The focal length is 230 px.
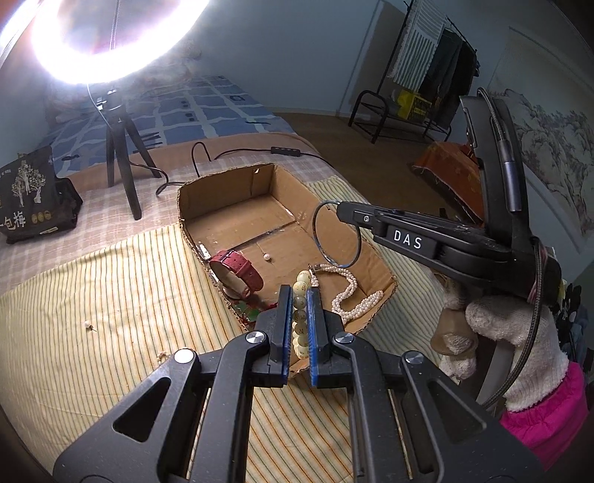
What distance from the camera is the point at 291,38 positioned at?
3.941 feet

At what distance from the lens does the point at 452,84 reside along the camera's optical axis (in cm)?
145.3

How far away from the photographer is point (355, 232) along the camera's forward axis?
0.926 feet

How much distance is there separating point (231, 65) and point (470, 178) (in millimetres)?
1759

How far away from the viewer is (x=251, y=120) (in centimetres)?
66.1

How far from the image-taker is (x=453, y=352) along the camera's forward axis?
0.105m

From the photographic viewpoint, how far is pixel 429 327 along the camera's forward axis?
28.1cm

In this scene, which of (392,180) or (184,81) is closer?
(184,81)

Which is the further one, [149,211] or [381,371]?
[149,211]

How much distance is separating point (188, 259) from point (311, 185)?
0.861 feet

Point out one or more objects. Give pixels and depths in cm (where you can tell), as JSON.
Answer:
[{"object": "thin bangle", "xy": [336, 234]}, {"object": "cream bead bracelet", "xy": [301, 316]}, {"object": "cardboard box", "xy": [238, 186], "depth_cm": 33.6}]

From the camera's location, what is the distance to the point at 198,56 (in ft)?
2.350

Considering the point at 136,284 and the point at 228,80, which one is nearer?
the point at 136,284

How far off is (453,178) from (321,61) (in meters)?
1.351

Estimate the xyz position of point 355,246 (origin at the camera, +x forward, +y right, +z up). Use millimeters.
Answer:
(288, 74, -15)

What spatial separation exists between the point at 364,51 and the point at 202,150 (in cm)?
194.6

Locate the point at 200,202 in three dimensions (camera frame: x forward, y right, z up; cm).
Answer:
(30.5, -13.9, 4.6)

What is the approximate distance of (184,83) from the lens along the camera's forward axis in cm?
79.0
